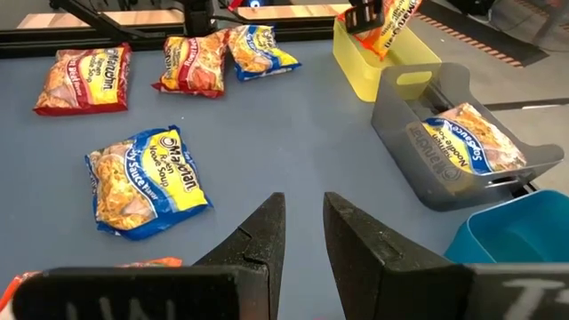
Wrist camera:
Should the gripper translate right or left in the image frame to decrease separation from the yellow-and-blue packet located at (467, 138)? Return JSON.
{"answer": "right"}
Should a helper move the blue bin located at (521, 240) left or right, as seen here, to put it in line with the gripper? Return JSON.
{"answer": "left"}
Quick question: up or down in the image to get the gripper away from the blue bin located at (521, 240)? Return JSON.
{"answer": "up"}
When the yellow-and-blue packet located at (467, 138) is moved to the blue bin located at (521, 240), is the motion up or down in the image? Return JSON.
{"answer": "down"}
